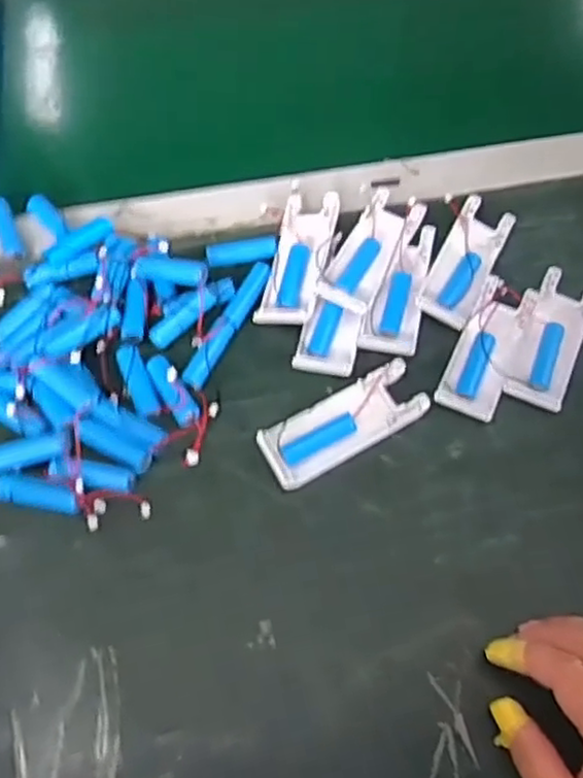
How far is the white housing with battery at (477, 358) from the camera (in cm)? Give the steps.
Opposite edges: (502, 282), (447, 408)
True size: about 9.3 cm
Size in the image = sqrt((502 - 447)^2 + (408 - 282)^2) = 137 px
Focal length: about 690 px
Depth = focal length * true size / size in the image = 690 * 9.3 / 137 = 46.8 cm
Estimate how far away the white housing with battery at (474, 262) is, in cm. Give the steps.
Opposite edges: (508, 212), (447, 326)
True size: about 9.2 cm
Size in the image = sqrt((508 - 447)^2 + (326 - 212)^2) = 129 px
Depth = focal length * true size / size in the image = 690 * 9.2 / 129 = 49.2 cm
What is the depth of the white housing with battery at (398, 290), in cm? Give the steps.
Opposite edges: (414, 203), (386, 354)
True size: about 10.9 cm
Size in the image = sqrt((414 - 386)^2 + (354 - 203)^2) = 154 px
Depth = focal length * true size / size in the image = 690 * 10.9 / 154 = 48.8 cm
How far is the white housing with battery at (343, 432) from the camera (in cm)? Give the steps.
Opposite edges: (273, 475), (426, 393)
True size: about 11.1 cm
Size in the image = sqrt((426 - 273)^2 + (475 - 393)^2) = 174 px
Depth = focal length * true size / size in the image = 690 * 11.1 / 174 = 44.0 cm
